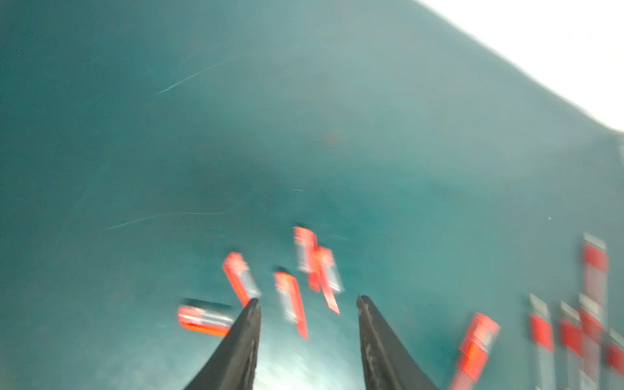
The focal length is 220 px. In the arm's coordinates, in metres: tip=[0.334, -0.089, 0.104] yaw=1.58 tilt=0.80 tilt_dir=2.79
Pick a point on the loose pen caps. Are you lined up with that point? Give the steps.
Loose pen caps: pixel (291, 301)
Spot straight below the gripper: (270, 283)
Gap right in the image ≈ 0.018 m
Gap up in the image ≈ -0.013 m
Image right, in the arm's axes = (cos(yaw), sin(yaw)) = (cos(1.58), sin(1.58)) = (-0.009, 1.000)
Image up, in the arm's axes = (-sin(yaw), cos(yaw)) = (-1.000, -0.009)
Move = gap right * image right + gap up * image up = 0.018 * (-0.009, 1.000) + (-0.013) * (-1.000, -0.009) = (0.013, 0.018) m
Goal = tip + move = (0.334, -0.089) + (0.013, 0.018) = (0.347, -0.071) m
Distance to move = sqrt(0.013^2 + 0.018^2) = 0.022 m
Lined up (within 0.02 m)? 0.022 >= 0.02, so no
